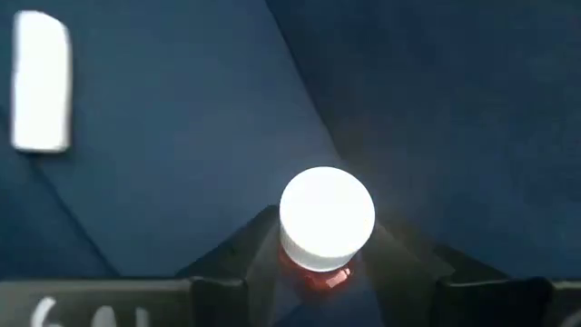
The gripper is over the small red bottle at <324, 222> and must go to the white tube at <41, 82>. Which way across the image should it move, right or left?
Left.
Rotate the picture so its right edge becomes the top. Is the small red bottle at <324, 222> now above or below the white tube at <41, 82>?
Above.
Moving at the same steady speed straight from the camera, which could the gripper reach first, the white tube at <41, 82> or the small red bottle at <324, 222>?
The small red bottle.
Cutting away the image from the top down, is the small red bottle at <324, 222> gone before the white tube at <41, 82>?
No.
